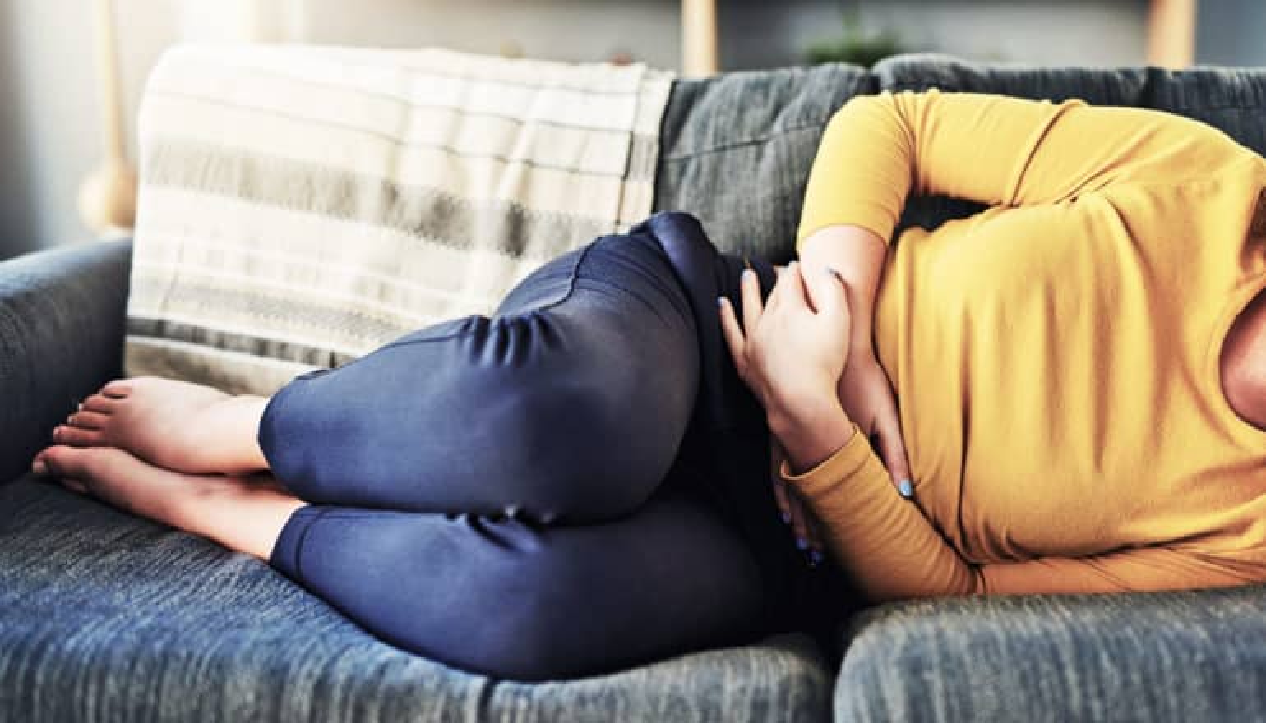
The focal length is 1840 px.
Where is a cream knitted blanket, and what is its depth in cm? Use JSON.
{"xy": [365, 194], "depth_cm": 191.1}
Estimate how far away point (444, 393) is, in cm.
137.4
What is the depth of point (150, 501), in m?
1.640
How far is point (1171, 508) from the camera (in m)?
1.495
